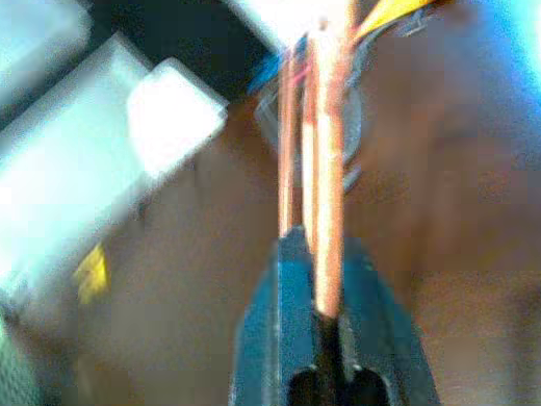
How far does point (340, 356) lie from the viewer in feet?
0.239

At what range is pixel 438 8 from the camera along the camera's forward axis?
38.3 cm

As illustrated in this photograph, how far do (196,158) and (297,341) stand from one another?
0.677 metres

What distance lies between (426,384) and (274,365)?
0.080 ft

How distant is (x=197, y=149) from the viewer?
0.740 m

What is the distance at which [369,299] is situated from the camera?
3.03 inches

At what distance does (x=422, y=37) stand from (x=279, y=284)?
36.6 centimetres

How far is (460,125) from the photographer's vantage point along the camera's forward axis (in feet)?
0.901

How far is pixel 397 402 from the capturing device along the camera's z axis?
0.064 m

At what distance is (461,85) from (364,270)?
0.864 feet

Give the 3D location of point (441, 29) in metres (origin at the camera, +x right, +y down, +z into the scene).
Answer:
(0.149, -0.151, 0.359)

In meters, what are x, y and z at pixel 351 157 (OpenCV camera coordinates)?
(0.066, -0.037, 0.344)

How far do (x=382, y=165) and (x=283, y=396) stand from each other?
0.268 meters

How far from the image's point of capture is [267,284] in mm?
83

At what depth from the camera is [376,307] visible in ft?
0.249

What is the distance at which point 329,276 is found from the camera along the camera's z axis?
76 mm

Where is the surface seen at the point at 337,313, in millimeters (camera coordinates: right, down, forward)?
(12, 20, 76)
